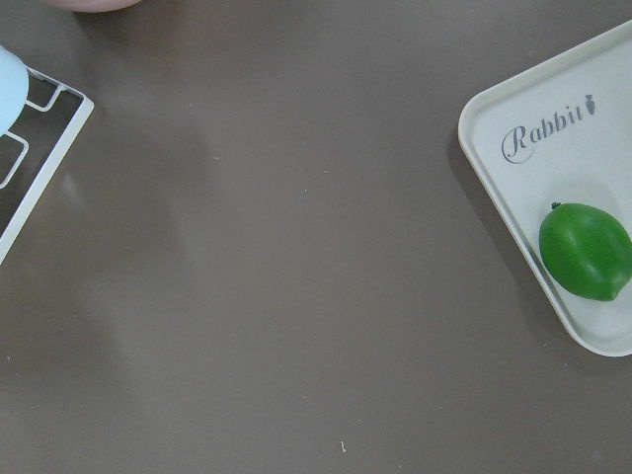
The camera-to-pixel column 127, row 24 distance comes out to 39.5 centimetres.
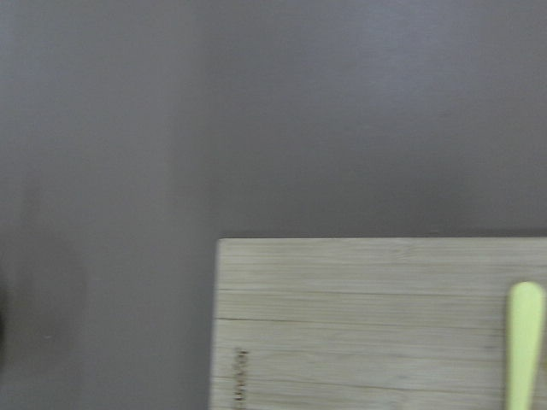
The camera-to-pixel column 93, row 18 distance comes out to 39.2 centimetres.
